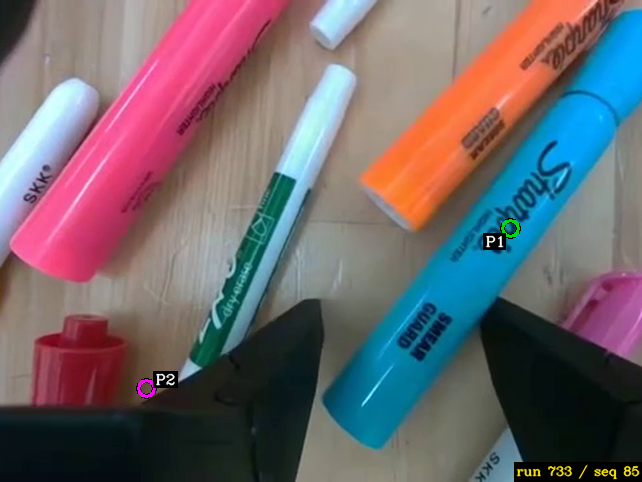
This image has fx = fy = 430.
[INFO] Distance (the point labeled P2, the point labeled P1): 0.10 m
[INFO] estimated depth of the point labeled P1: 0.09 m
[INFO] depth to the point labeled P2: 0.11 m
